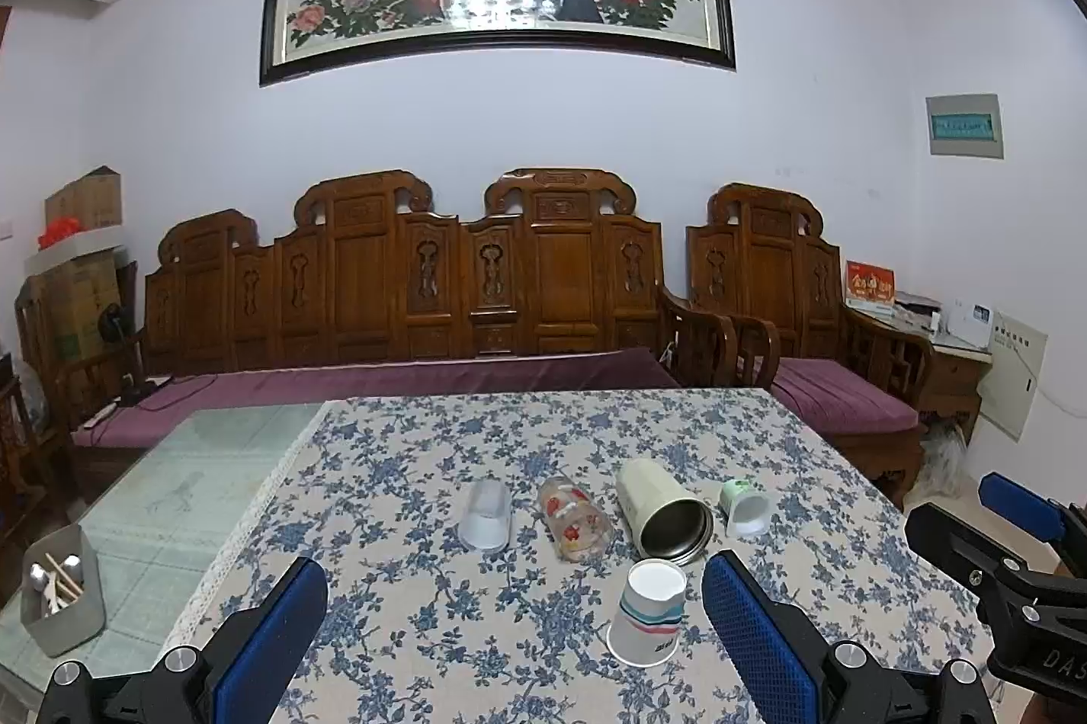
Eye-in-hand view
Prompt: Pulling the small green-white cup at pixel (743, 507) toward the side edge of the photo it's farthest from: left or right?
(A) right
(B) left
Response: B

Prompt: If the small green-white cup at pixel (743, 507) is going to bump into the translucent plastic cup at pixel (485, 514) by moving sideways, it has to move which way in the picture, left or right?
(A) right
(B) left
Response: B

